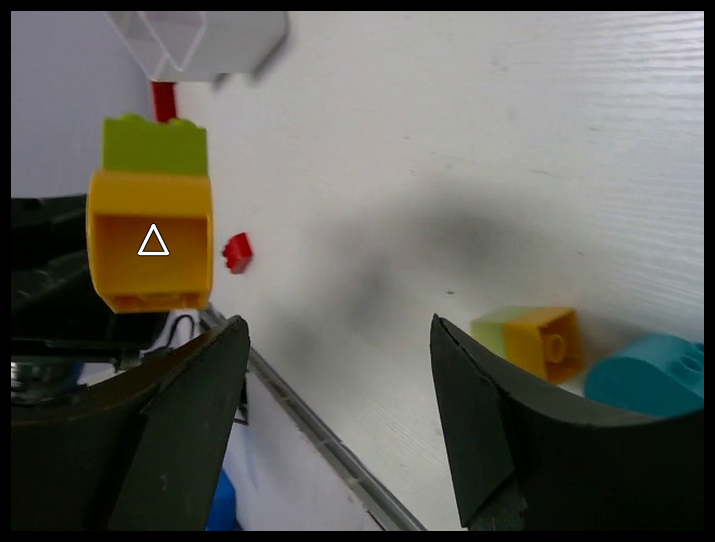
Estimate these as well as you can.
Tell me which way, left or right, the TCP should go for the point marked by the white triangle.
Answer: Left
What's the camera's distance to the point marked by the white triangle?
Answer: Roughly 11.7 cm
